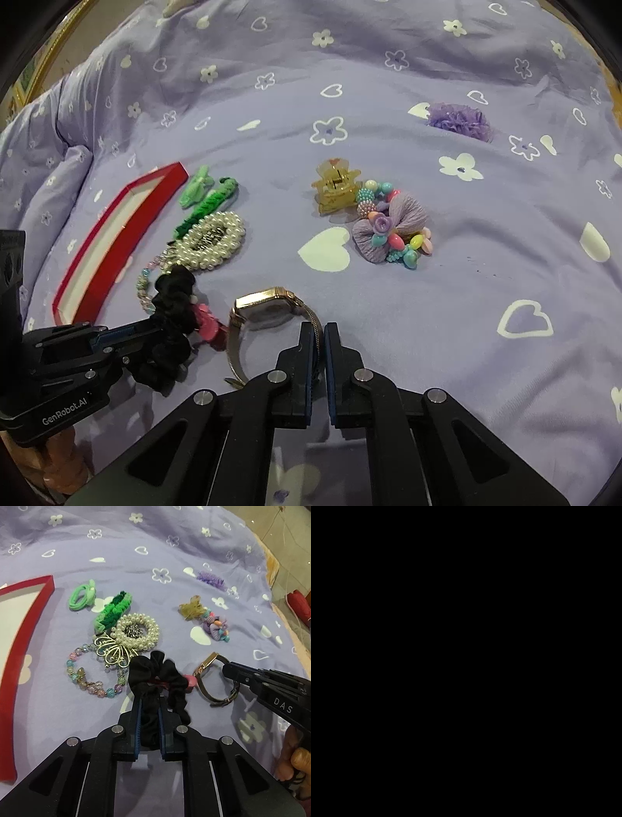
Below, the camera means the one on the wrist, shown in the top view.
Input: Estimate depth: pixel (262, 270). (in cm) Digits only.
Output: 16.8
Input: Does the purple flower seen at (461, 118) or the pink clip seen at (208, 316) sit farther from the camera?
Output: purple flower
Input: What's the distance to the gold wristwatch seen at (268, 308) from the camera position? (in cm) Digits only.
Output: 14.5
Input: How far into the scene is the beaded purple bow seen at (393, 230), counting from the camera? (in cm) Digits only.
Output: 13.8
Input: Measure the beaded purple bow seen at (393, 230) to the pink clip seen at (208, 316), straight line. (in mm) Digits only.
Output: 129
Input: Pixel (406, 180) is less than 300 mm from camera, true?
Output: Yes
